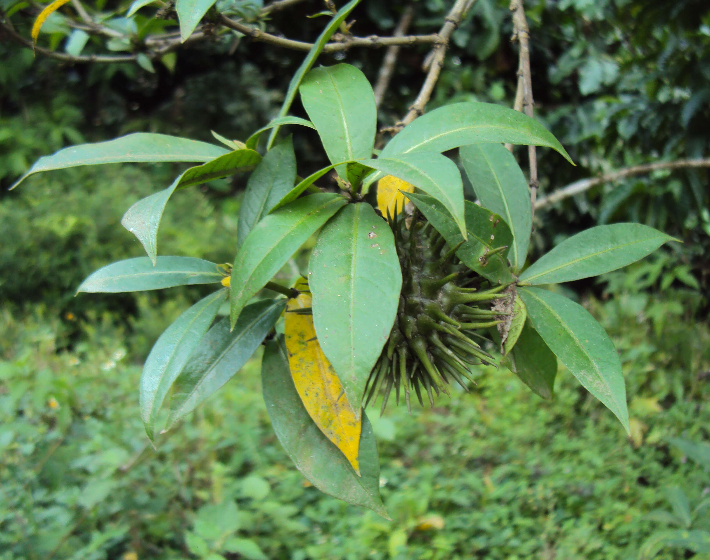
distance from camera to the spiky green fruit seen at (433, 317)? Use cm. 36.6
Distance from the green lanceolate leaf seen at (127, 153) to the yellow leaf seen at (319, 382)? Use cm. 15.1
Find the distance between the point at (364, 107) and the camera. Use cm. 38.9
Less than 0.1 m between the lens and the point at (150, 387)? No
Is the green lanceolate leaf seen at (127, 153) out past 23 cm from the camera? Yes
